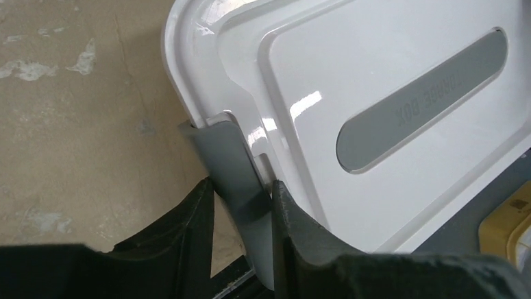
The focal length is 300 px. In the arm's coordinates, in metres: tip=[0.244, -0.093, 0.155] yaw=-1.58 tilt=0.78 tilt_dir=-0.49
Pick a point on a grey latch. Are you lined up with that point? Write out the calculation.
Grey latch: pixel (229, 148)
Spot straight below the gripper: (244, 184)
Error right in the picture: about -0.012 m
Error up in the picture: about 0.022 m
Picture right, in the arm's axes = (cos(yaw), sin(yaw)) = (cos(-1.58), sin(-1.58)) = (-0.009, -1.000)
Picture up, in the arm's axes = (-sin(yaw), cos(yaw)) = (1.000, -0.009)
Move = error right * picture right + error up * picture up = -0.012 * (-0.009, -1.000) + 0.022 * (1.000, -0.009) = (0.022, 0.012) m
Target = tip + move = (0.244, -0.093) + (0.022, 0.012) = (0.266, -0.081) m
Distance to move = sqrt(0.022^2 + 0.012^2) = 0.025 m
Lined up (within 0.02 m)? 0.025 >= 0.02, so no
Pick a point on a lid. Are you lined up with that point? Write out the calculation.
Lid: pixel (390, 58)
Spot straight below the gripper: (244, 184)
Error right in the picture: about 0.089 m
Error up in the picture: about 0.065 m
Picture right, in the arm's axes = (cos(yaw), sin(yaw)) = (cos(-1.58), sin(-1.58)) = (-0.009, -1.000)
Picture up, in the arm's axes = (-sin(yaw), cos(yaw)) = (1.000, -0.009)
Move = error right * picture right + error up * picture up = 0.089 * (-0.009, -1.000) + 0.065 * (1.000, -0.009) = (0.064, -0.090) m
Target = tip + move = (0.244, -0.093) + (0.064, -0.090) = (0.308, -0.183) m
Distance to move = sqrt(0.064^2 + (-0.090)^2) = 0.110 m
Lined up (within 0.02 m)? 0.110 >= 0.02, so no
